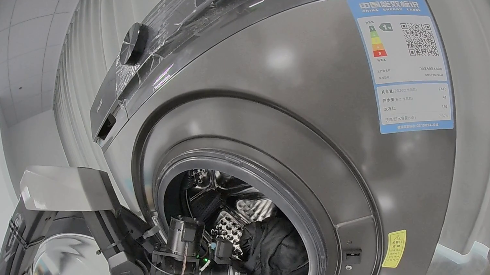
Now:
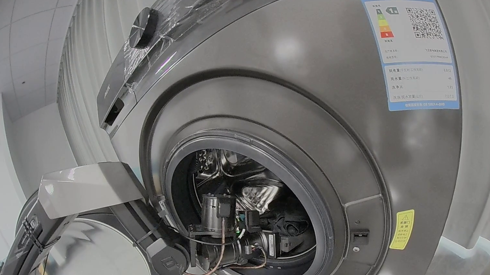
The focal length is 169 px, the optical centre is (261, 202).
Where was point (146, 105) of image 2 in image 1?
[137, 123]
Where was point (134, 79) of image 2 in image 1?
[125, 96]
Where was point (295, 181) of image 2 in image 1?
[286, 202]
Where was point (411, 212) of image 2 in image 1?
[403, 232]
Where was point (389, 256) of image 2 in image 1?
[382, 273]
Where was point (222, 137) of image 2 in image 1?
[213, 158]
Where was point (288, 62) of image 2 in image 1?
[277, 84]
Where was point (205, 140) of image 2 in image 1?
[196, 160]
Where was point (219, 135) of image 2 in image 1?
[210, 155]
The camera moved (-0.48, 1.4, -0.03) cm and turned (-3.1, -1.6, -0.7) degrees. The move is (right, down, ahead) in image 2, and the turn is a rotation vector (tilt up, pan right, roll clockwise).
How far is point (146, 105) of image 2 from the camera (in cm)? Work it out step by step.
Match in image 1: (137, 123)
Lens distortion: too large to triangulate
Depth by eye: about 20.0 cm
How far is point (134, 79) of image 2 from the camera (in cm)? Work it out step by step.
Match in image 1: (125, 96)
Lens distortion: too large to triangulate
Depth by eye: about 17.6 cm
